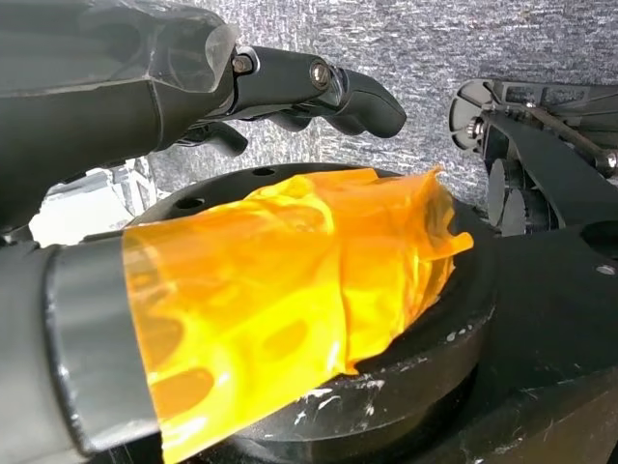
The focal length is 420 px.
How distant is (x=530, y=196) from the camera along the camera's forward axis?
36.9 centimetres

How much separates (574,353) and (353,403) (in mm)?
109

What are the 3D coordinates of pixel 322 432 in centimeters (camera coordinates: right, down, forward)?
(0.3, 4.4, 9.1)

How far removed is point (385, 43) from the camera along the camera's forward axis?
110.9 cm

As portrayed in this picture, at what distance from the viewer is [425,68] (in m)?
1.074

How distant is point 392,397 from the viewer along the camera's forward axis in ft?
0.306

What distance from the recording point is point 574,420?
142 millimetres

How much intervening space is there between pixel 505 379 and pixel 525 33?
998 mm

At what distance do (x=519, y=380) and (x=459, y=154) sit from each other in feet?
3.414

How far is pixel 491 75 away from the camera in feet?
3.232

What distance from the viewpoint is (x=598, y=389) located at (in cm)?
14.7

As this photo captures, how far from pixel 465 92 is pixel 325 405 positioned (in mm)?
1037

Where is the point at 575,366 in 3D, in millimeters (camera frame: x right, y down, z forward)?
(93, 47, 149)

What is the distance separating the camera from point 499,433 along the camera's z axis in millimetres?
126

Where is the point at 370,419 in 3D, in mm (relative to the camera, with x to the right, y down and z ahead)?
(14, 42, 94)

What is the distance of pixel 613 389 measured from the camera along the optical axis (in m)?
0.152

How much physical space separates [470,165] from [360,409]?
3.599 feet
